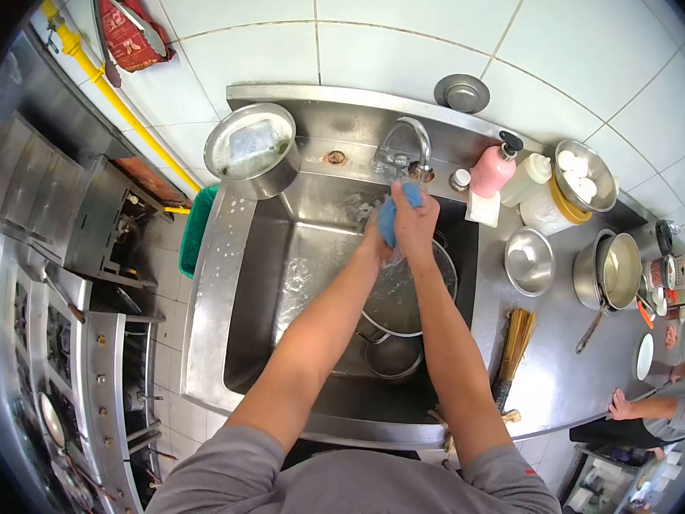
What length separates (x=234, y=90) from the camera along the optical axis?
45.6 centimetres

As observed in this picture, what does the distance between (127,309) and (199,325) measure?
107.1cm

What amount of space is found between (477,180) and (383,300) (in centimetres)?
36.3

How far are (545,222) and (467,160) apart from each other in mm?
244

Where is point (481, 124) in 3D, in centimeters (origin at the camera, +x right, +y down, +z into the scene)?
(28.2, -27.5, 43.5)

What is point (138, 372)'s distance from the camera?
1.101 m

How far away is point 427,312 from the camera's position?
37.5 cm

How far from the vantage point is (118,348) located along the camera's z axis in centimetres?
81.3

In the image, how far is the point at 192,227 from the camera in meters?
0.948

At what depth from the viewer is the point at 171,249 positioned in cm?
142.3

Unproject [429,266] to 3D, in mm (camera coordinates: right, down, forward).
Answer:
(130, 14, 382)

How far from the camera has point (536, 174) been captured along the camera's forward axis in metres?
0.415

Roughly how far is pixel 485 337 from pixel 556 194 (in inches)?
13.86

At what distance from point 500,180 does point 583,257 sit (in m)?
0.367

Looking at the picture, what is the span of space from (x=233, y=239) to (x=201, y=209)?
0.562 m

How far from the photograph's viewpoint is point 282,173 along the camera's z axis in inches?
20.85

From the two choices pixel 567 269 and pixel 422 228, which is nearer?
pixel 422 228

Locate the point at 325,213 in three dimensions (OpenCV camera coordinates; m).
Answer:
(-0.056, -0.146, 0.882)

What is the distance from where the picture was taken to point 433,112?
0.442 m

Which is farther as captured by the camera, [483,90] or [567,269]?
[567,269]
